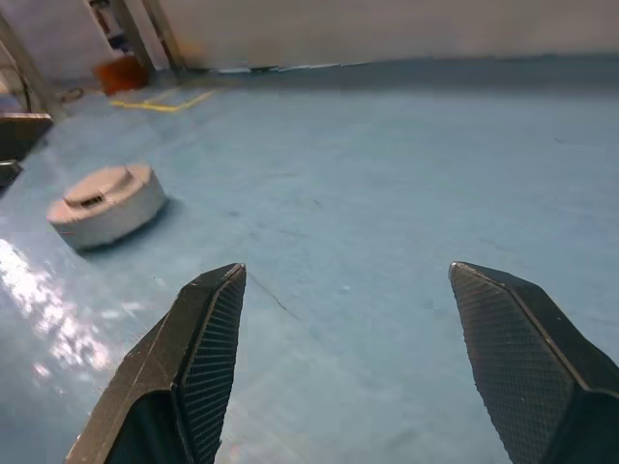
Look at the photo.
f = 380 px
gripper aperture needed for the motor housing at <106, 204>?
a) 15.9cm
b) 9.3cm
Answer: b)
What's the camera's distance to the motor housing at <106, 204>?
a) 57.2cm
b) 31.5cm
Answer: b)
